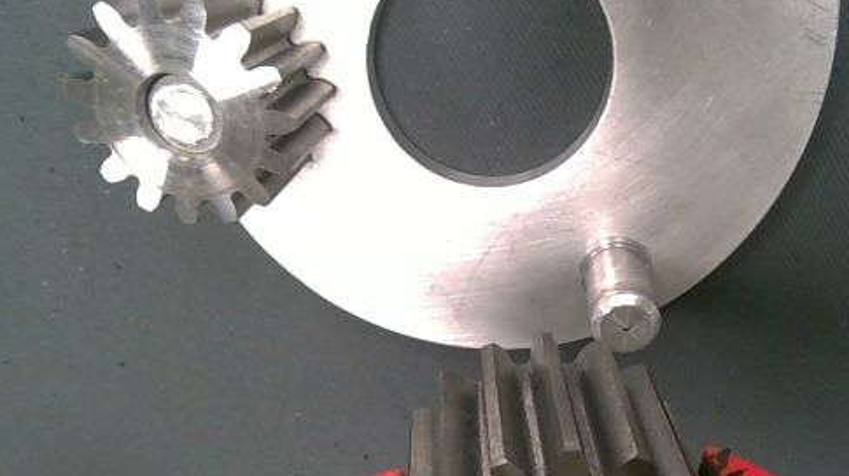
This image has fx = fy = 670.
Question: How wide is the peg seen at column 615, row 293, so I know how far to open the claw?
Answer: 1.4 cm

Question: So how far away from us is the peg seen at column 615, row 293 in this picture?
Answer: 13.9 cm

